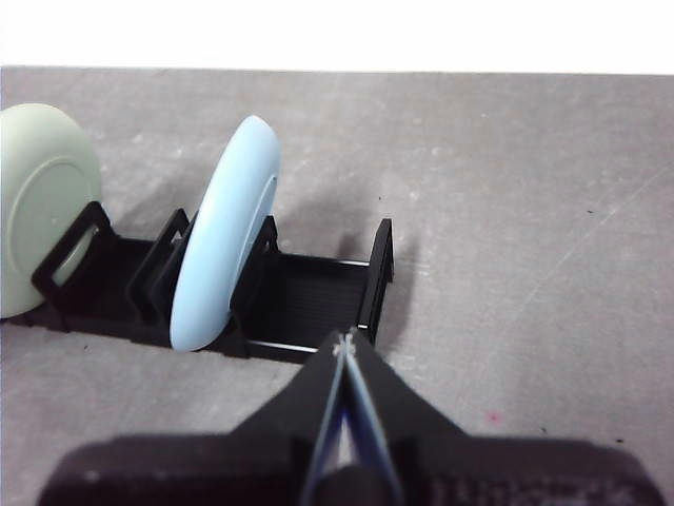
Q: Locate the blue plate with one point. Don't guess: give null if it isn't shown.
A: 223,246
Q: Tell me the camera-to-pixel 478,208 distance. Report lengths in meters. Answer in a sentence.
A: The depth is 0.528 meters.
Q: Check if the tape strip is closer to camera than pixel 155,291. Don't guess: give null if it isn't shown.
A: null
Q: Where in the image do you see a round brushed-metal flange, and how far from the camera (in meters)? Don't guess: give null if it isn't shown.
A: null
